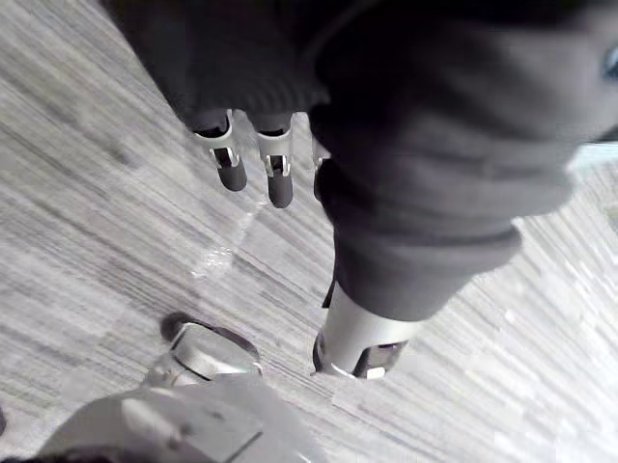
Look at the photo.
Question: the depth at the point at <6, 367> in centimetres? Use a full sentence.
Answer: The z-distance from the camera to the point at <6, 367> is 44.5 cm.

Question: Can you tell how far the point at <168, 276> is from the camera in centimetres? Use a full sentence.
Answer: Measured from the camera, the point at <168, 276> is 53.6 cm away.

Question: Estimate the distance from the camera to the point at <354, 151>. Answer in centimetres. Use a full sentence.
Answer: The camera is separated from the point at <354, 151> by 6.7 cm.

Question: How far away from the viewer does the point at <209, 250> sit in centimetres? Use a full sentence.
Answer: In camera coordinates, the point at <209, 250> has a depth of 56.4 cm.

